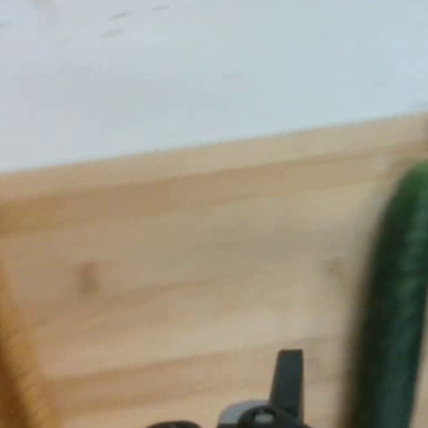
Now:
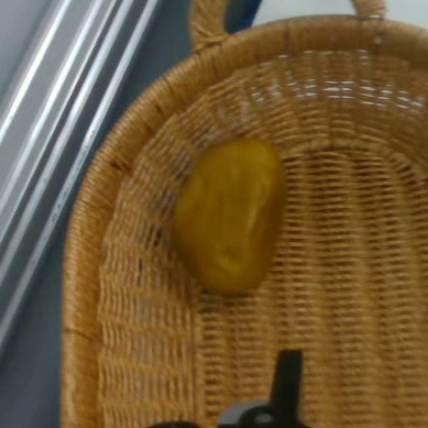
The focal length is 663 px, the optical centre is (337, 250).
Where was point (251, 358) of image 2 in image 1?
out of view
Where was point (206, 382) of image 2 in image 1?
out of view
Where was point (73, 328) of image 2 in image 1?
out of view
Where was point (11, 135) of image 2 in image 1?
out of view
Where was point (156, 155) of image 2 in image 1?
out of view
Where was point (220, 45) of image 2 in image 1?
out of view
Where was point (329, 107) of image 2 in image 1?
out of view
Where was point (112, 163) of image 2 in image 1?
out of view
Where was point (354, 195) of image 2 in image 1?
out of view
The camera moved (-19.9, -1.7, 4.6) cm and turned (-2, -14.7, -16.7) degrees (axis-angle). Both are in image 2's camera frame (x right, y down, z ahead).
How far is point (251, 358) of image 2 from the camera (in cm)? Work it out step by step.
Same point in image 1: out of view, so can't triangulate
Depth ≈ 38.8 cm
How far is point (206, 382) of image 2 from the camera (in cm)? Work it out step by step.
Same point in image 1: out of view, so can't triangulate
Depth ≈ 38.3 cm
